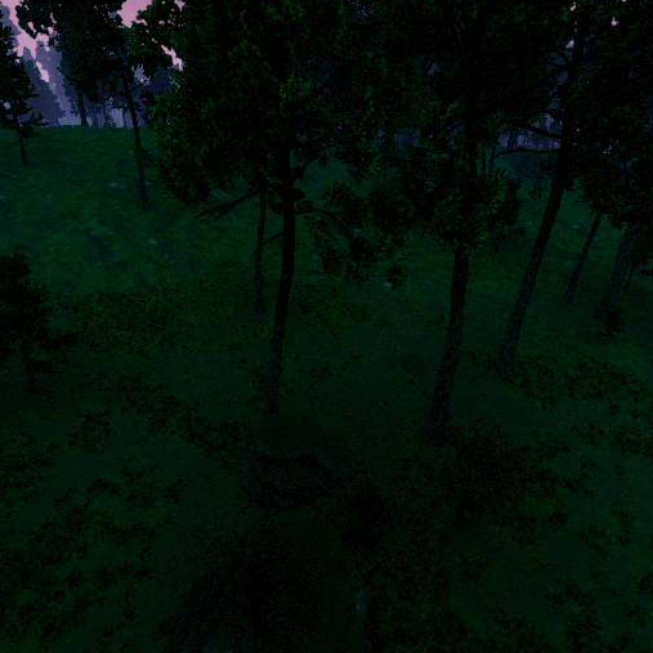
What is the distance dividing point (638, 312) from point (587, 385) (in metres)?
16.9

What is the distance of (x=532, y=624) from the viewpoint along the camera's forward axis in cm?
1601

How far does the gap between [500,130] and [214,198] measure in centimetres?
4222

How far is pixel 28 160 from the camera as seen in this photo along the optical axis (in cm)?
4865

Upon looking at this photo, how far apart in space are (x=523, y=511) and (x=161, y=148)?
22.3m

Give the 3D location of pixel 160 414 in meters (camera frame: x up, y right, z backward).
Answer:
(-5.25, -10.06, -25.46)

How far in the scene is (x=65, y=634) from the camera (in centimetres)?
1556

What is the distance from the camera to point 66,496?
19.8m

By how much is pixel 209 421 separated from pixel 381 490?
10397 mm

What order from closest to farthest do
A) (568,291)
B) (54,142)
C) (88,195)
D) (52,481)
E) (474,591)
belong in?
(474,591) < (52,481) < (568,291) < (88,195) < (54,142)

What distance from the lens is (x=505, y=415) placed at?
26898 millimetres

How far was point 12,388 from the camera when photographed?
26006mm

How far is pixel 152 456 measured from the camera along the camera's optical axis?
896 inches

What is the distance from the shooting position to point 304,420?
24175mm

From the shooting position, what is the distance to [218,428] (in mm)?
24911

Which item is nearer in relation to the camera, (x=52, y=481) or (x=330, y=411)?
(x=52, y=481)

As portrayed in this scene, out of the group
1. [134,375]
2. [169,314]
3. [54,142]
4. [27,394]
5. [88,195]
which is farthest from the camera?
[54,142]

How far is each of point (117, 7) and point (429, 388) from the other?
41608 mm

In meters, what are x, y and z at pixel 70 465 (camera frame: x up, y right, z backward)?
(-7.02, -13.03, -21.57)

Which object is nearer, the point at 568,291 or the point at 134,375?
the point at 134,375

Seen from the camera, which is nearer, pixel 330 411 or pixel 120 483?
pixel 120 483

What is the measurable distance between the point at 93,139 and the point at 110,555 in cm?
5792

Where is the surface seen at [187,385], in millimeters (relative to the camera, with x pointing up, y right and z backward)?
(-3917, -9323, -28045)
